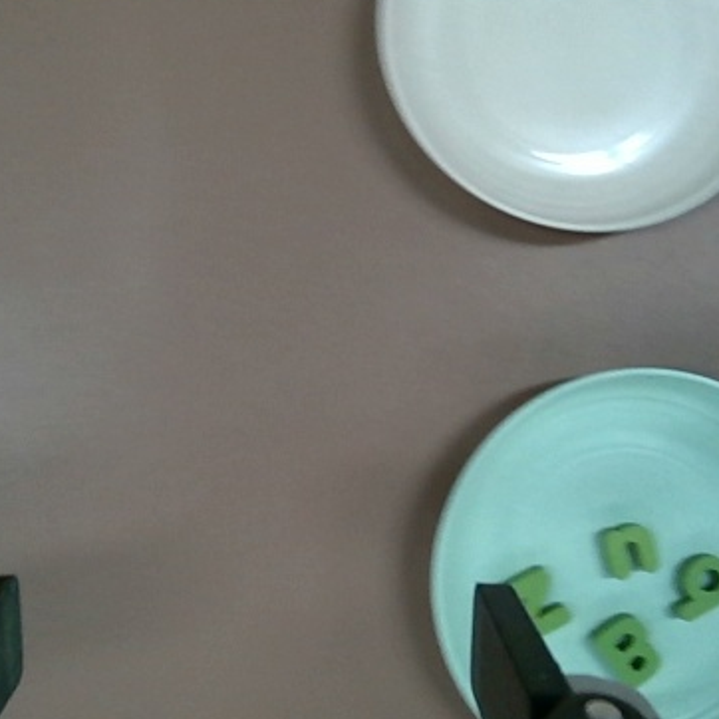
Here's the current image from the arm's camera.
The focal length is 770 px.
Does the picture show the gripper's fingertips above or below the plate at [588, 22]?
below
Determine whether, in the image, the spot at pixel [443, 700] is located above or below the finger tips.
below
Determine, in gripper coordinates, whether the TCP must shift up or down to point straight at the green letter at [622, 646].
down
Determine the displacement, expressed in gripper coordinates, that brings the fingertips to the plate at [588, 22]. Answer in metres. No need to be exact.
right 0.16; up 0.20; forward 0.24
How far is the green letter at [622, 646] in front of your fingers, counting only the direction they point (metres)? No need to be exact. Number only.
0.20
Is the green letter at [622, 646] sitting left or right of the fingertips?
right
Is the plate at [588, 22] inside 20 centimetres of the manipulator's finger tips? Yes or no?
no
